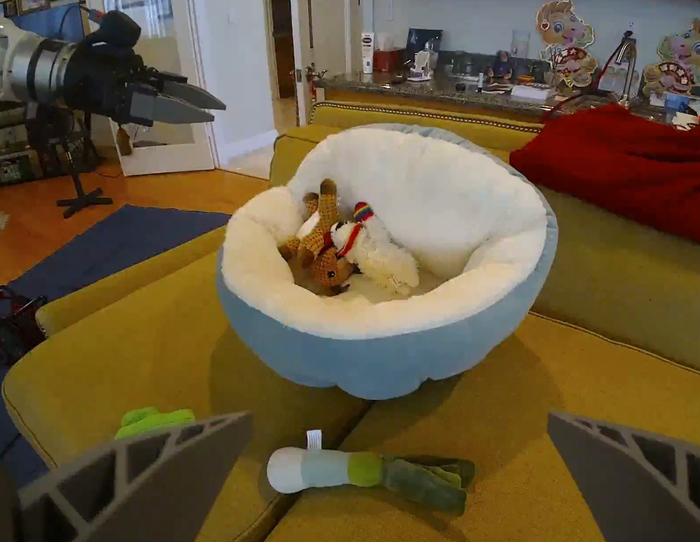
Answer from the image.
Q: distance the surface at column 622, row 21 and the surface at column 297, row 343
A) 2.091 metres
B) 4.333 metres
C) 1.009 metres
D) 0.487 metres
A: A)
Q: What is the distance between the camera and the surface at column 196, row 221?
A) 1.399 metres
B) 2.831 metres
A: B)
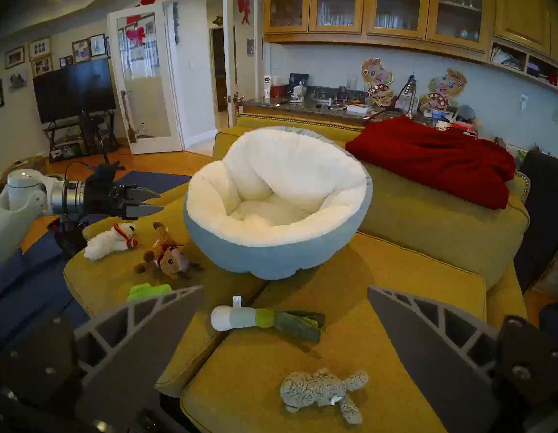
Q: distance the surface at column 287, row 133 and the surface at column 395, row 95
A) 0.831 metres
B) 1.202 metres
C) 1.736 metres
D) 2.509 metres
A: C)
Q: What is the distance between the camera and the surface at column 53, row 240?
A) 5.085 metres
B) 2.948 metres
C) 1.709 metres
D) 0.991 metres
A: C)
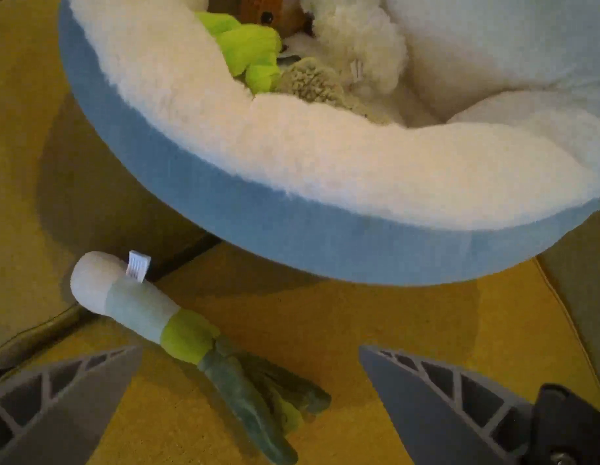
Q: distance the surface at column 53, row 268 and the surface at column 234, row 159
A) 0.248 metres
B) 0.085 metres
C) 0.423 metres
D) 0.145 metres
A: A)
Q: What is the distance between the camera and the surface at column 420, row 138?
A) 0.179 metres
B) 0.085 metres
A: A)
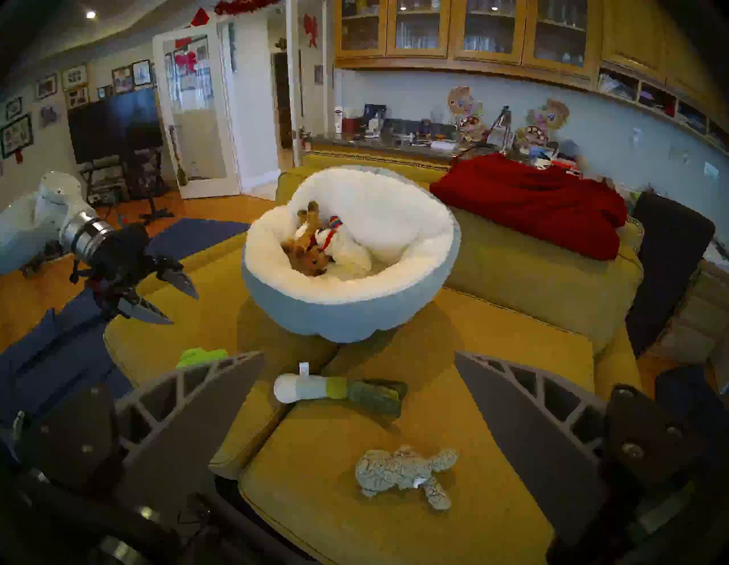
Q: distance the surface at column 606, row 229 and the surface at column 427, row 214
A) 0.857 metres
B) 0.181 metres
C) 0.510 metres
D) 0.304 metres
A: C)
Q: What is the distance between the camera and the surface at column 609, row 118?
A) 1.410 metres
B) 0.312 metres
C) 0.663 metres
A: A)
